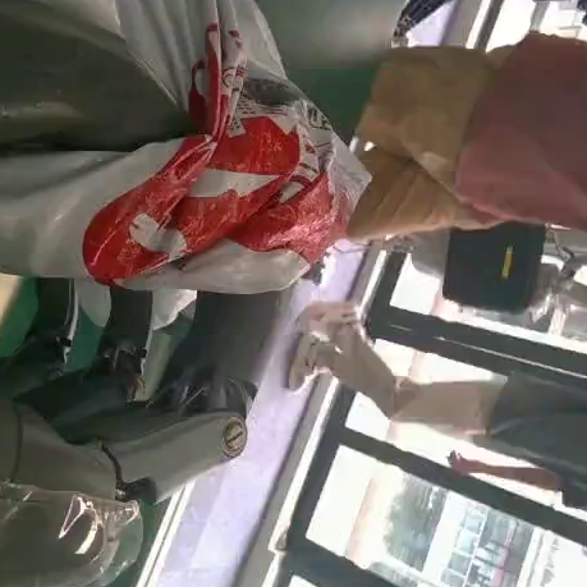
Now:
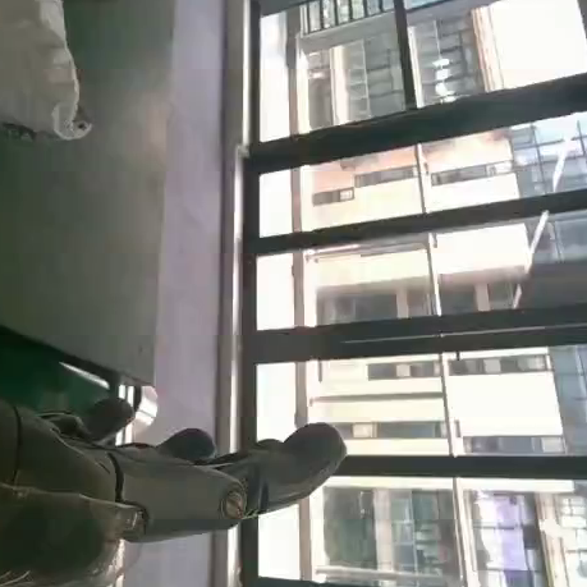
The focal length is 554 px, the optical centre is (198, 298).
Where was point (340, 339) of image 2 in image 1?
[472, 334]
